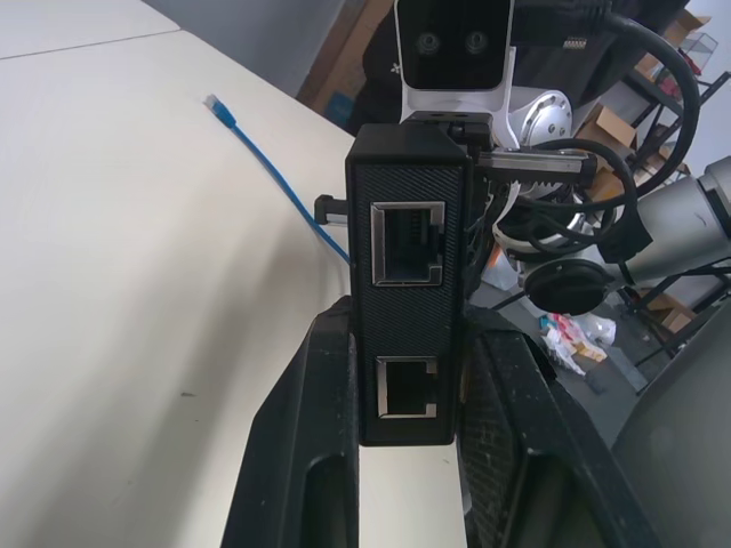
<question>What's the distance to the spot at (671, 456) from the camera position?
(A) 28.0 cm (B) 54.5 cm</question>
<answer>A</answer>
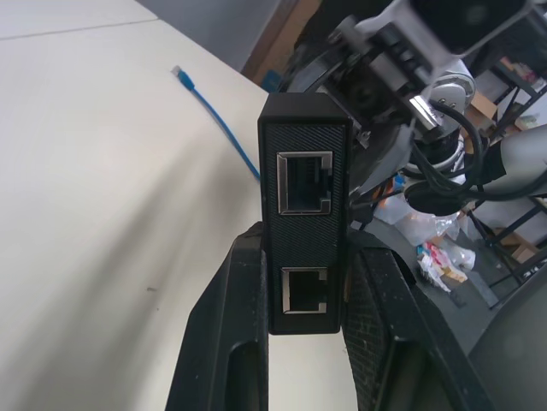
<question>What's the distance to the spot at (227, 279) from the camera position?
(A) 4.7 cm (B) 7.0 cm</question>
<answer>B</answer>
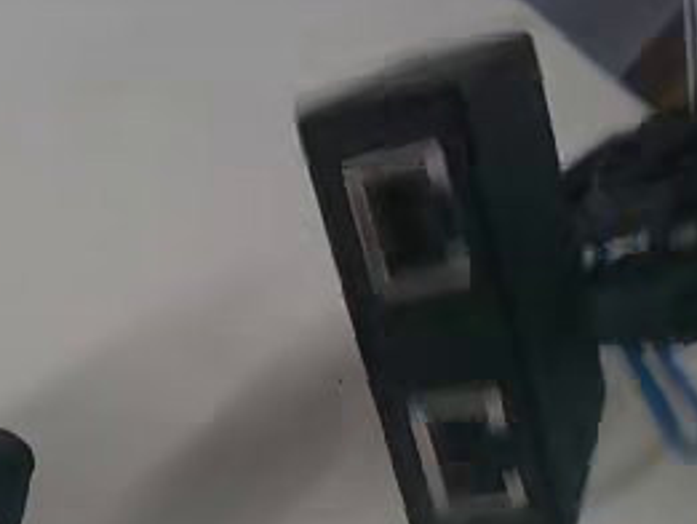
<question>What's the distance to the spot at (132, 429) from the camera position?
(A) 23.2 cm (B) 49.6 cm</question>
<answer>A</answer>
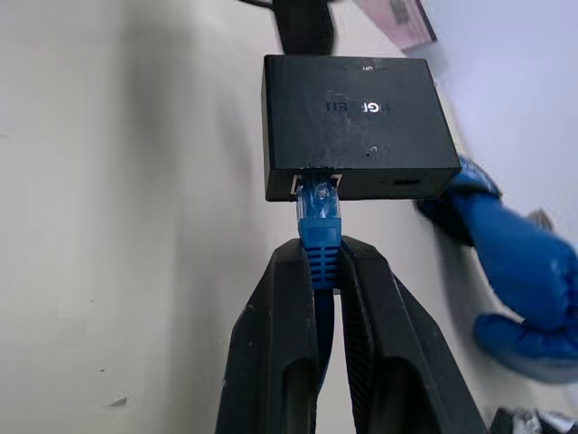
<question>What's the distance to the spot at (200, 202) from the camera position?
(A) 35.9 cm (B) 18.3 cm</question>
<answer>B</answer>
